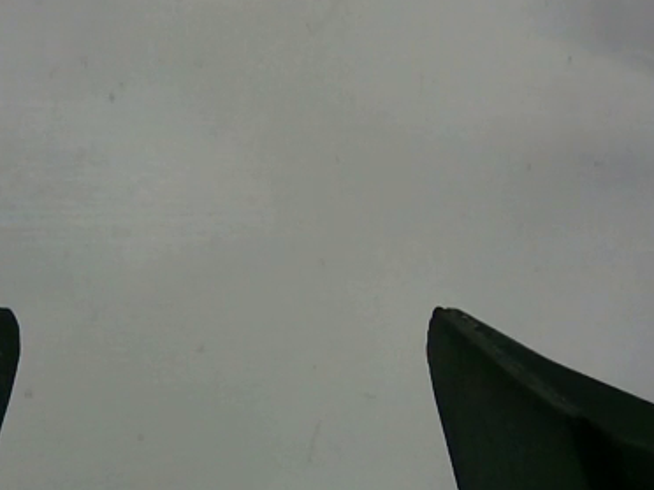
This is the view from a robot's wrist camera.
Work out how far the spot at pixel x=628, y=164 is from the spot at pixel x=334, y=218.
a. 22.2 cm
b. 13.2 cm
a.
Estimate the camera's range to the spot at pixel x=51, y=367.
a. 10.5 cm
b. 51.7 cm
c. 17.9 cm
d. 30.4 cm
d.
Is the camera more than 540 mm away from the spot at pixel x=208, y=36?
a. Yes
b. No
b.
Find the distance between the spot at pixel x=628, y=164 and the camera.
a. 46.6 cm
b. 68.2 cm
a.
